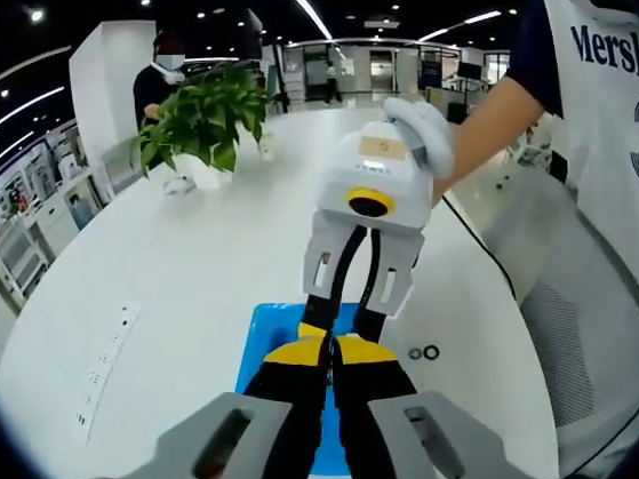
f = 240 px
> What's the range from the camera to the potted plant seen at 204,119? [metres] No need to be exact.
0.44 m.
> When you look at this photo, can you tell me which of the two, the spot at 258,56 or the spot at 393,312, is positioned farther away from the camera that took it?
The spot at 258,56.
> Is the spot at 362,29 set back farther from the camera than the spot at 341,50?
No.
